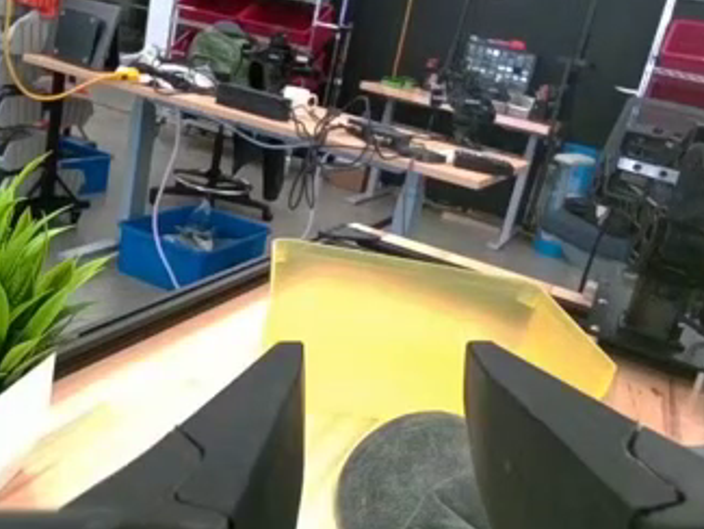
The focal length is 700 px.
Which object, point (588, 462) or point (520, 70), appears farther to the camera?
point (520, 70)

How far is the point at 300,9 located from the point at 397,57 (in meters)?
0.688

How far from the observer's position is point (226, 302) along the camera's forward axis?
0.650m

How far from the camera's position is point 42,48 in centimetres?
299.0

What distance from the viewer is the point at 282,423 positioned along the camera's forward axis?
0.082 metres

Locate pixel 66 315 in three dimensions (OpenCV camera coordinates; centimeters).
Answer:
(-14.4, 2.6, 34.7)

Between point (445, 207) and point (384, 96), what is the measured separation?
0.845 meters

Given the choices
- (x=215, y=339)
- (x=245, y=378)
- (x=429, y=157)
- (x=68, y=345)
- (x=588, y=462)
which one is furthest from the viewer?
(x=429, y=157)

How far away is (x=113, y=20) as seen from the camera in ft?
9.460

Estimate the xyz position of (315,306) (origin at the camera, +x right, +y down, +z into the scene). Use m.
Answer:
(-0.033, 0.037, 0.615)

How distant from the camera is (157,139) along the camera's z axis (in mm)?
3616

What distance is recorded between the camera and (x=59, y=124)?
3.411 metres

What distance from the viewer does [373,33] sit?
4551 millimetres

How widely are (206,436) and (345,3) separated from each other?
4530mm

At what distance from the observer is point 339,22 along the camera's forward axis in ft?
14.232

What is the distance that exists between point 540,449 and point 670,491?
0.054 feet

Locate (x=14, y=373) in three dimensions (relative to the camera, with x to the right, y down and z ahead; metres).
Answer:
(-0.159, 0.051, 0.322)

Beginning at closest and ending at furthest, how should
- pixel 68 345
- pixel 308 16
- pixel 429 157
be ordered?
pixel 68 345
pixel 429 157
pixel 308 16

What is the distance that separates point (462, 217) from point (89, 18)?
2.590m

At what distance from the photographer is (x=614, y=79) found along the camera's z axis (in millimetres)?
4244

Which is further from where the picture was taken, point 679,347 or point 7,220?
point 679,347

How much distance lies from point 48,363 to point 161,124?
126.33 inches

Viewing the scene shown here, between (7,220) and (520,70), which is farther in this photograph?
(520,70)
